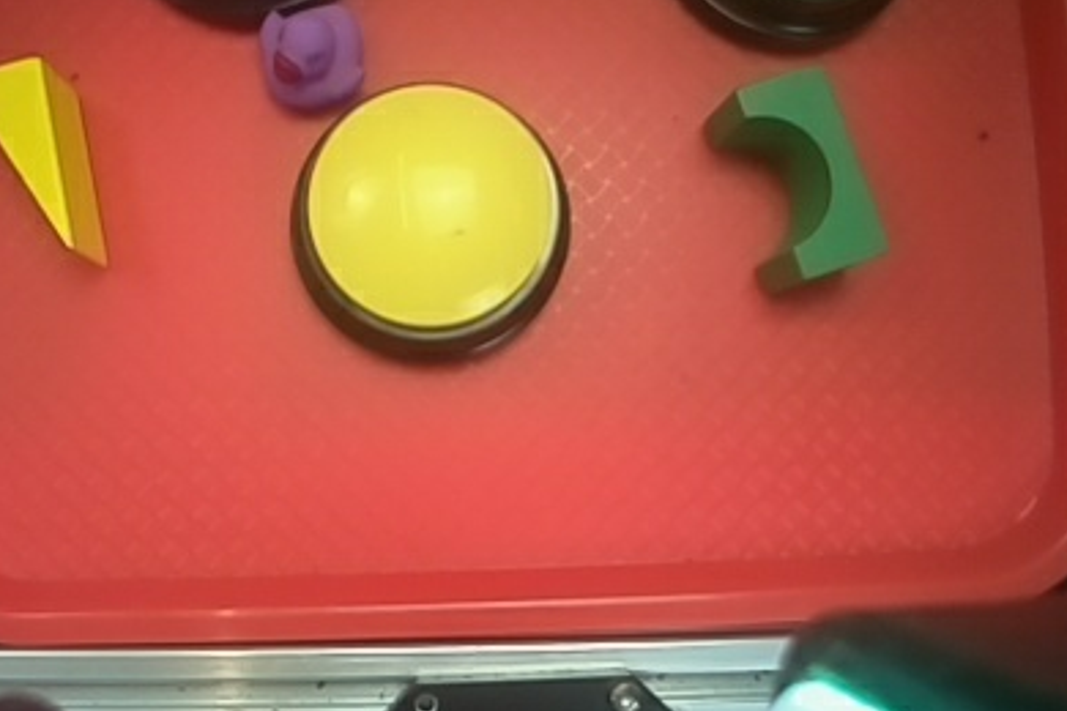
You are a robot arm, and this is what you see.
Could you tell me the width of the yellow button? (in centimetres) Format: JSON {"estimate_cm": 8.2}
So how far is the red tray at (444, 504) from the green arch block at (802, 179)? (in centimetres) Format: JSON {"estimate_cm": 15.3}
